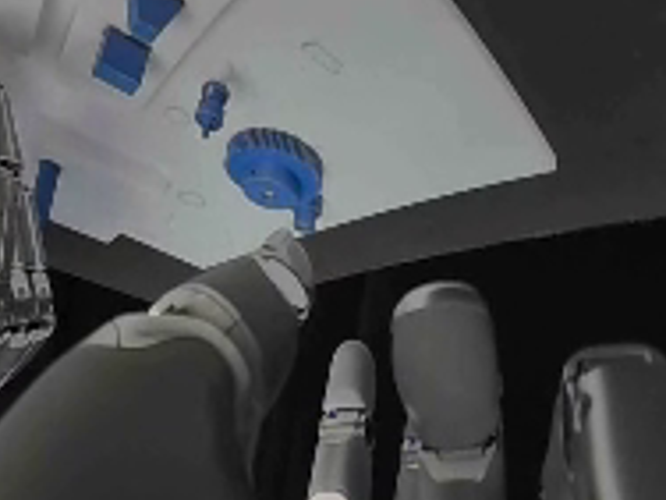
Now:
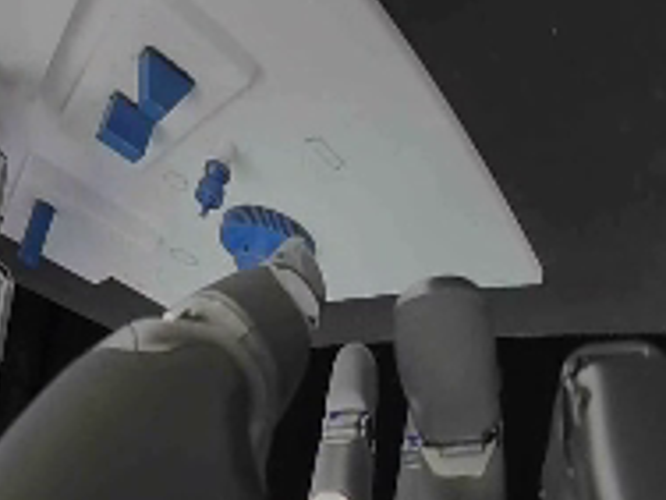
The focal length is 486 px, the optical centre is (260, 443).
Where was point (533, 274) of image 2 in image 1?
[546, 162]
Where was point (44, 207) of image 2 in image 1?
[48, 166]
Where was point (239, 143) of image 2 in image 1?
[234, 60]
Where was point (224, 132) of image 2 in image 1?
[219, 51]
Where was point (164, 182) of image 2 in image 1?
[164, 119]
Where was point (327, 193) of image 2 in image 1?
[329, 102]
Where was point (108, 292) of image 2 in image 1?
[119, 251]
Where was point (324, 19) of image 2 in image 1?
out of view
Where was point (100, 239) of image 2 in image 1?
[107, 192]
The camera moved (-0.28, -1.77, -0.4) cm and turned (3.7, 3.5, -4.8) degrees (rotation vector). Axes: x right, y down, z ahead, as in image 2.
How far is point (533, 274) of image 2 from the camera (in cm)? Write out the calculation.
In image 1: (546, 162)
Lens distortion: too large to triangulate
Depth by eye ≈ 23.1 cm
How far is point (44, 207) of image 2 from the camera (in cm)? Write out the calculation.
In image 1: (48, 166)
Lens distortion: too large to triangulate
Depth by eye ≈ 31.0 cm
